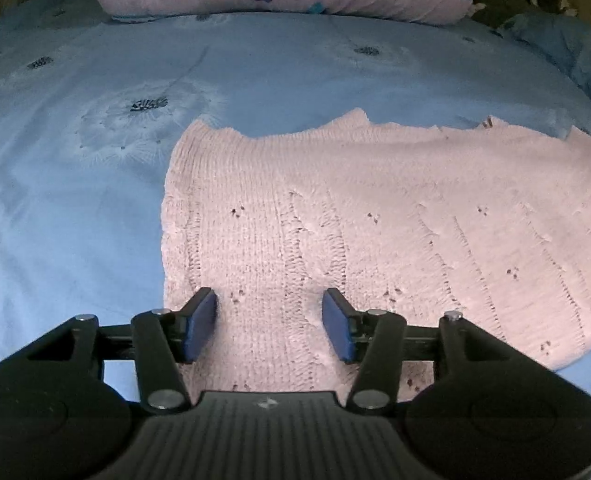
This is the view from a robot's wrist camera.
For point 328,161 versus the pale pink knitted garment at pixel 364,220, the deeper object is point 328,161.
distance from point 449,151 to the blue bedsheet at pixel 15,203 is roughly 36.3 cm
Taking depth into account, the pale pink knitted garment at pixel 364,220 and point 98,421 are 17.1 cm apart.
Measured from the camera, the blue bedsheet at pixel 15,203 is 22.2 cm away.
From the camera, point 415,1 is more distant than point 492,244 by 39.9 cm.
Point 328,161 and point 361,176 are 2.6 cm apart.
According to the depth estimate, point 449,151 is 25.4 cm from the camera.
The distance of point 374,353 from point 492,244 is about 15.3 cm.
